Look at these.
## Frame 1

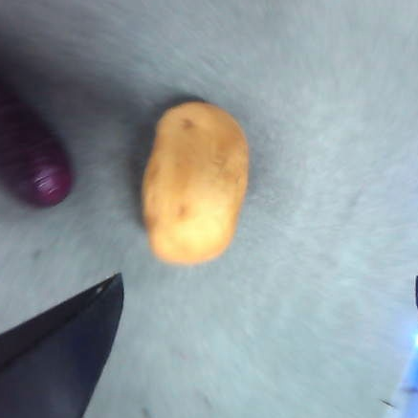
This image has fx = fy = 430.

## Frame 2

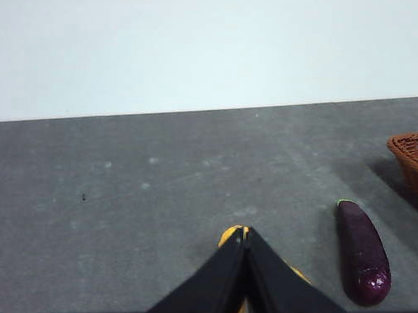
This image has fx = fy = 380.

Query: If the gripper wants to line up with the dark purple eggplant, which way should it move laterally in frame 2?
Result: right
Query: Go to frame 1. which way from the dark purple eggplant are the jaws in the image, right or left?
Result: right
